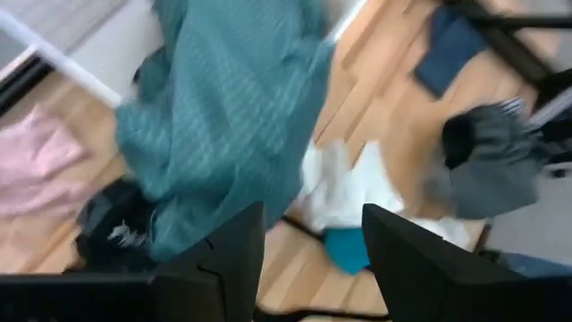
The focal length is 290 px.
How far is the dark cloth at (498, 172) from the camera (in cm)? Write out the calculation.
True size ≈ 18.1 cm
Opposite edges: (485, 106), (506, 211)
Size in pixels = √((506 − 485)² + (211 − 106)²) = 107 px
Distance from the camera = focal length × true size ÷ size in pixels = 290 × 18.1 ÷ 107 = 49.1 cm
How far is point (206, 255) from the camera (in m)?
0.066
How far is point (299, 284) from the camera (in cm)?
44.2
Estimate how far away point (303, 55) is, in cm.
25.8
